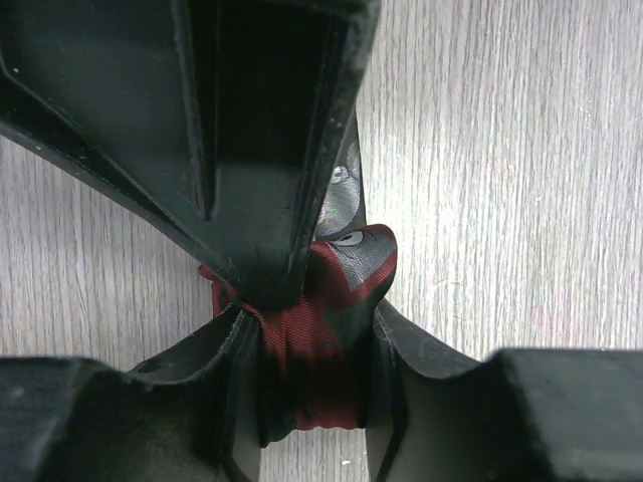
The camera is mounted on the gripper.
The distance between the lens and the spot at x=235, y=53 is 6.0 centimetres.
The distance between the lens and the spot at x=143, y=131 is 7.2 centimetres.
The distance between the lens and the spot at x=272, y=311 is 10.7 centimetres.
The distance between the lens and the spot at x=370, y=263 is 10.9 centimetres.
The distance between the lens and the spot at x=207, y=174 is 7.7 centimetres.
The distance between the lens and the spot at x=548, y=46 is 16.2 centimetres.
